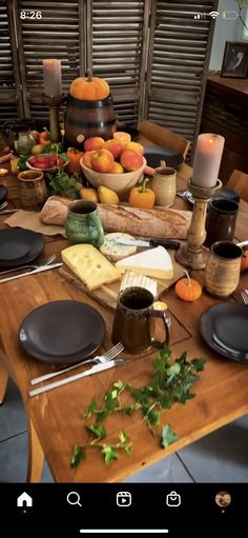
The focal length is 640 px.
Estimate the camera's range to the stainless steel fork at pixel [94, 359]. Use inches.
about 52.8 in
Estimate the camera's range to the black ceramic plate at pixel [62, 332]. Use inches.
about 55.0 in
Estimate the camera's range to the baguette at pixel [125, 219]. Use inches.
about 70.1 in
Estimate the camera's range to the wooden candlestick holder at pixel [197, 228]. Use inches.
about 63.5 in
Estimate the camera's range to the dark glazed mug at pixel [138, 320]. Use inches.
about 51.6 in
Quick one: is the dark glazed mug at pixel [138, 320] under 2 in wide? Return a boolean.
false
